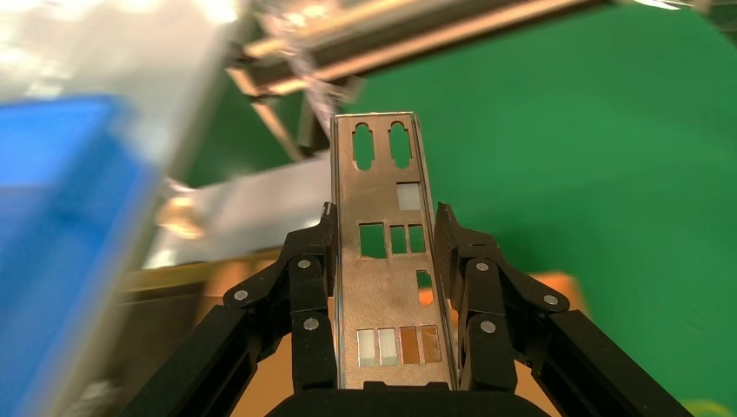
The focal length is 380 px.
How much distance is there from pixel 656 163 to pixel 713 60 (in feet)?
0.63

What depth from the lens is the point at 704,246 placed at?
375 millimetres

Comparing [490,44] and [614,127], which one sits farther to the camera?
[490,44]

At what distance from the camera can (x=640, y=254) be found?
0.39 meters

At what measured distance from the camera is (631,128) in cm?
48.3

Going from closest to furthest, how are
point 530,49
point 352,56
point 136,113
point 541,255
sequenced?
1. point 136,113
2. point 541,255
3. point 530,49
4. point 352,56

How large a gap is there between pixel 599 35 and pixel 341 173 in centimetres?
62.8

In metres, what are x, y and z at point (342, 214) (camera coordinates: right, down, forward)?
(-0.012, 0.000, 0.169)

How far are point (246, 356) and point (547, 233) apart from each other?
41.7 centimetres

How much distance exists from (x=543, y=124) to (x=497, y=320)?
51.3 centimetres

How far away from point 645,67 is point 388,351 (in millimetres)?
610

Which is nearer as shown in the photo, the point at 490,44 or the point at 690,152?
the point at 690,152

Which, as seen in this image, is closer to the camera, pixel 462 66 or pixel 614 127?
pixel 614 127

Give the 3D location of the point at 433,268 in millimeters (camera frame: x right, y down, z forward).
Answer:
(26, 23, 154)

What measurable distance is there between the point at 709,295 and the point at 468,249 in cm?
36.6

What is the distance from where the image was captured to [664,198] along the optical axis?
417 mm

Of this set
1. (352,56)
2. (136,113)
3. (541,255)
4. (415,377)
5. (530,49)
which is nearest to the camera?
(415,377)

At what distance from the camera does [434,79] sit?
0.68 metres

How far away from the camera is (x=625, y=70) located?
541 mm

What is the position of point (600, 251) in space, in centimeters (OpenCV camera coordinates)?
(25.1, 4.2, 40.8)

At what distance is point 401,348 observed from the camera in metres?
0.14

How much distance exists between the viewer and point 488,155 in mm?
538

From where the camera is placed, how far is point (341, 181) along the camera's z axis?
7.00 inches
